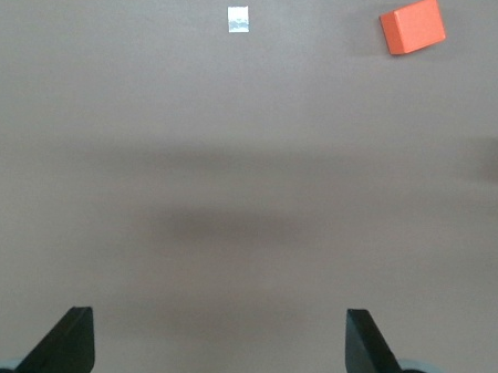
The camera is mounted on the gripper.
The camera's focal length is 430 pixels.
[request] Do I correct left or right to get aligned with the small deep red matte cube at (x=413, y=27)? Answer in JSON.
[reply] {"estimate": "right"}
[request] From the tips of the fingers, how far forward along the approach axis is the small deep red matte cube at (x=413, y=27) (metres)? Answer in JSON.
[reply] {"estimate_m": 0.329}
